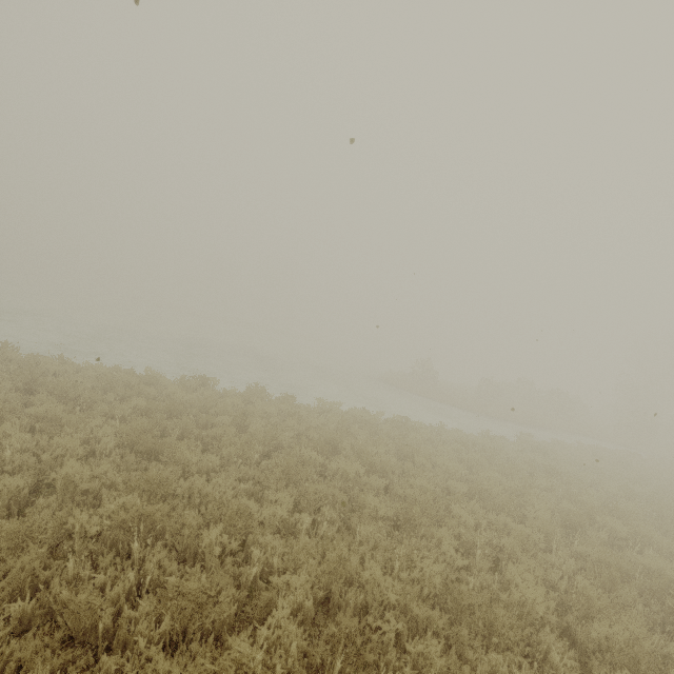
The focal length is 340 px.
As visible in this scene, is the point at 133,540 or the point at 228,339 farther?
the point at 228,339

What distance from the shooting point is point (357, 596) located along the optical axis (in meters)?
4.32

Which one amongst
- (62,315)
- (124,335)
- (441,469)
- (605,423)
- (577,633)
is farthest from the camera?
(605,423)

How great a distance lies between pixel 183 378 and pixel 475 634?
11.2 m

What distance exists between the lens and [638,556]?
24.3 feet

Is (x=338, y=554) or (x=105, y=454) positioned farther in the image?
(x=105, y=454)

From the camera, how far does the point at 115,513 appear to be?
4.72 m

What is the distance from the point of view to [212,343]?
28594mm

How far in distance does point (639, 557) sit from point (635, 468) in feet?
39.8

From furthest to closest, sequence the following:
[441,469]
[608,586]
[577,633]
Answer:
[441,469], [608,586], [577,633]

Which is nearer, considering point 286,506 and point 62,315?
point 286,506

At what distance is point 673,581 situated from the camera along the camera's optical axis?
234 inches

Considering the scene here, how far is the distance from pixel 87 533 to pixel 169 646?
1715 mm

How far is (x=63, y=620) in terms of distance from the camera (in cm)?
324

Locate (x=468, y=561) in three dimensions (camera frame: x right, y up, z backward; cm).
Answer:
(217, -372, -557)

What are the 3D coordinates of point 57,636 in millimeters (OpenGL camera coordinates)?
(-2536, -2718, -3057)

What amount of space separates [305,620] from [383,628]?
945 millimetres

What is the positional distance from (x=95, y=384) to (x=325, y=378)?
1632 centimetres

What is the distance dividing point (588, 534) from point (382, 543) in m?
5.23

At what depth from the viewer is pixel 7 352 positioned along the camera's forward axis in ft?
34.3

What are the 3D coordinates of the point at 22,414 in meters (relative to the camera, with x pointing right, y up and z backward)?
(-6.63, -1.63, -7.11)

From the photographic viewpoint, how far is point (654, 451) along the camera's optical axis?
26141mm

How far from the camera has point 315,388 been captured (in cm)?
2055
